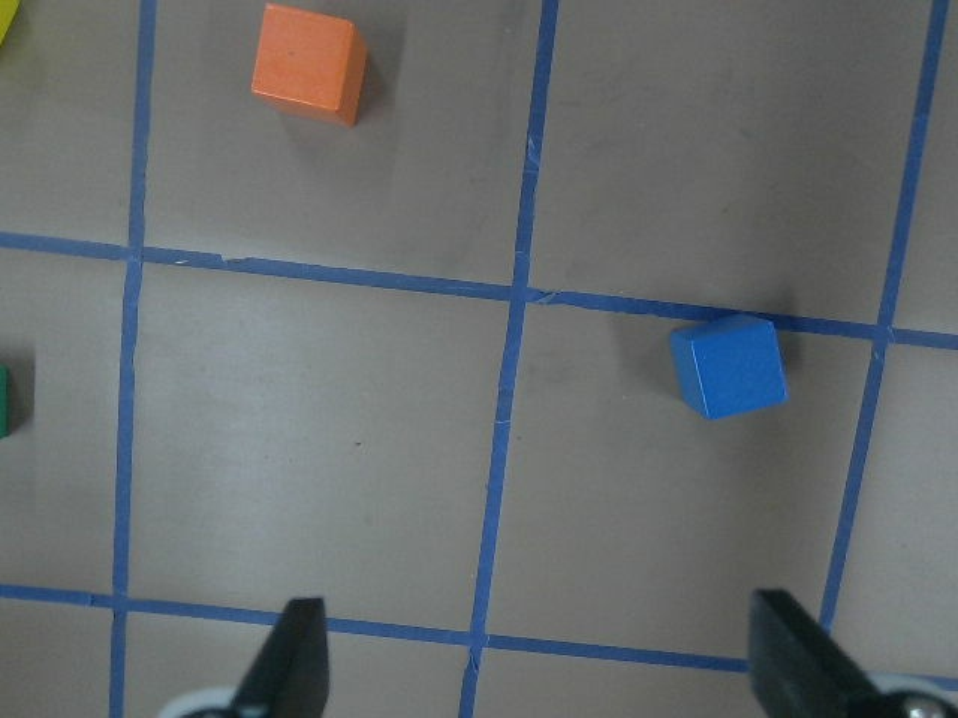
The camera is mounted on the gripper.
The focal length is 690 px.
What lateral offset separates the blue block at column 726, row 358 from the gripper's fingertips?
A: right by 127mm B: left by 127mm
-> A: right by 127mm
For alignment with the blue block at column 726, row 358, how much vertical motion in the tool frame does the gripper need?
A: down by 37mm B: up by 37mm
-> B: up by 37mm
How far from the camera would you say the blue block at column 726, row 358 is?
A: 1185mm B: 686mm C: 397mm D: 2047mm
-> C: 397mm
